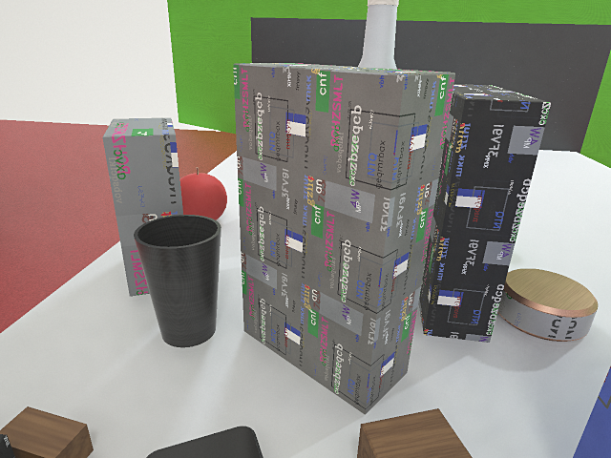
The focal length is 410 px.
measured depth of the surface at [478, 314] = 0.368 metres
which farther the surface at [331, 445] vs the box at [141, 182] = the box at [141, 182]
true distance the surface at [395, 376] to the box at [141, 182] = 0.285 metres
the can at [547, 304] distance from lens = 0.375 metres
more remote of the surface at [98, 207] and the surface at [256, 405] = the surface at [98, 207]
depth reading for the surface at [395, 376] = 0.322 metres
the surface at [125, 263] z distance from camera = 0.416 metres
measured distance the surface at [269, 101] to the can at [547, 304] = 0.307 metres
